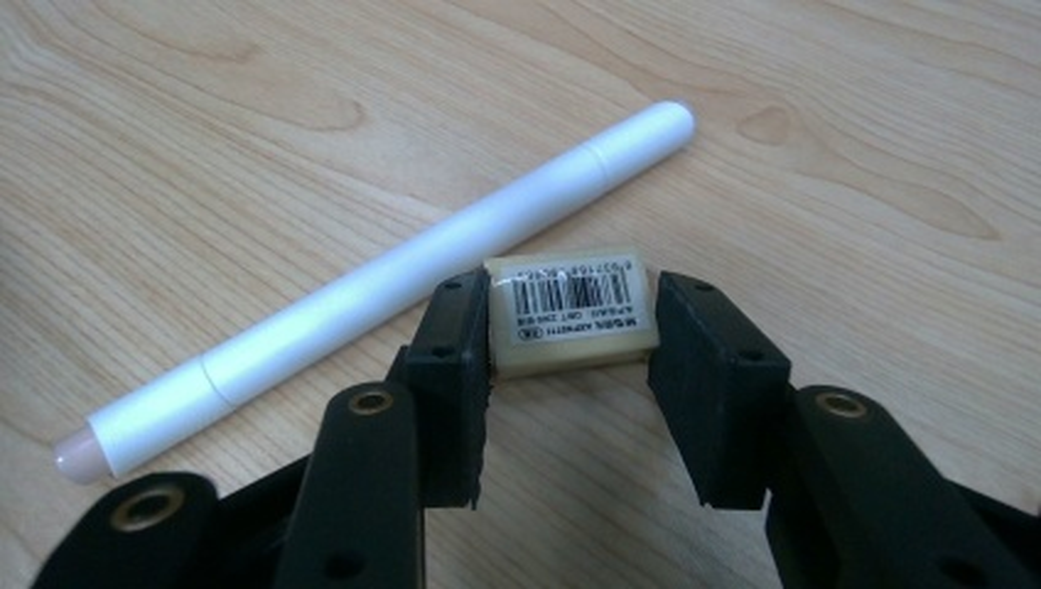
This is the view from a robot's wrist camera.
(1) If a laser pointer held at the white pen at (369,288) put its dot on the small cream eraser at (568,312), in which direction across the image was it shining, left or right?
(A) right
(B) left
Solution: A
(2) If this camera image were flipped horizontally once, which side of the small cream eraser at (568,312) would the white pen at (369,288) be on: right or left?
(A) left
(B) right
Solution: B
